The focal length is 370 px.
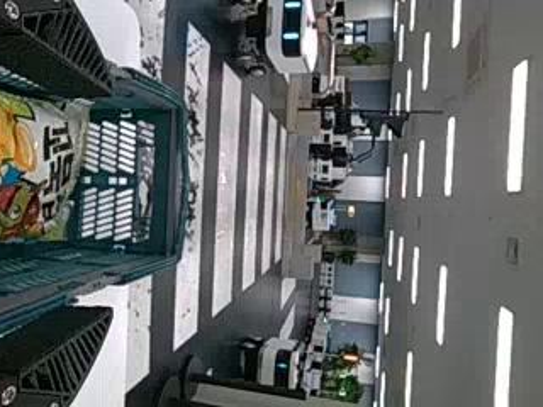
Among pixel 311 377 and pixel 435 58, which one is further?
pixel 311 377

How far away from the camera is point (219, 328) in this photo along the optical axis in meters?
3.409

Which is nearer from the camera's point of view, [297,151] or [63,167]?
[63,167]

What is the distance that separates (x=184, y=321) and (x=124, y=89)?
2.472 meters

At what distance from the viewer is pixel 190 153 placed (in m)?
2.591

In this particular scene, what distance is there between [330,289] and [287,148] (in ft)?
27.416

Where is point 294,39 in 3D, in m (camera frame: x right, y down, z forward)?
(0.197, -1.434, 3.217)

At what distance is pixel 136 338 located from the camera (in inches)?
78.82

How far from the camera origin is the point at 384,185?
43.374ft

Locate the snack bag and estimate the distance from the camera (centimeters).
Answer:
(11,160), 31.7 centimeters

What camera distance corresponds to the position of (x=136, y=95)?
410mm

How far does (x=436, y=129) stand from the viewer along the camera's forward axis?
690.7cm

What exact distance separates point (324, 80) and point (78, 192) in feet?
27.459

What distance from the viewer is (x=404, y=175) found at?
10.162m

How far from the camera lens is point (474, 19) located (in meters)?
5.153

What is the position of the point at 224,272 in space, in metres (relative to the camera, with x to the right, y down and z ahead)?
(-0.444, 0.649, 3.462)

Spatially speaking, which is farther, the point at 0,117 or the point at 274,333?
the point at 274,333

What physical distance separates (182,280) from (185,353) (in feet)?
1.926
